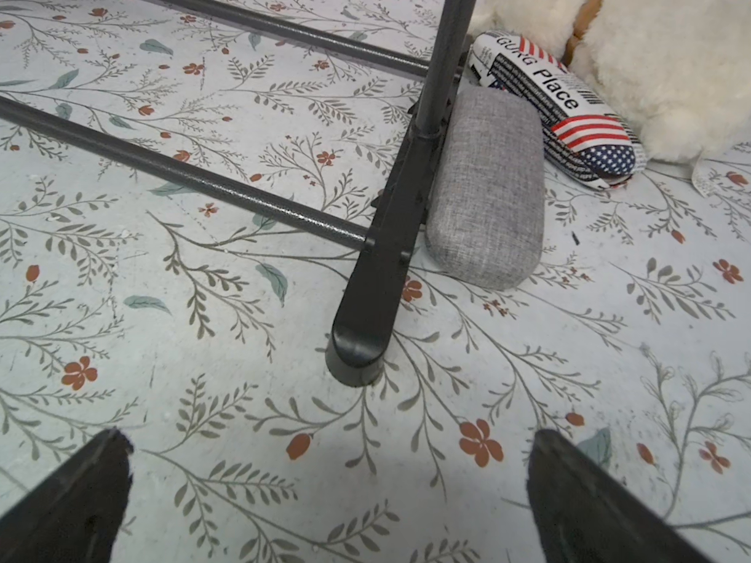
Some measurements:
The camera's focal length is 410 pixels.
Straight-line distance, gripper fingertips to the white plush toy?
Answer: 33.9 centimeters
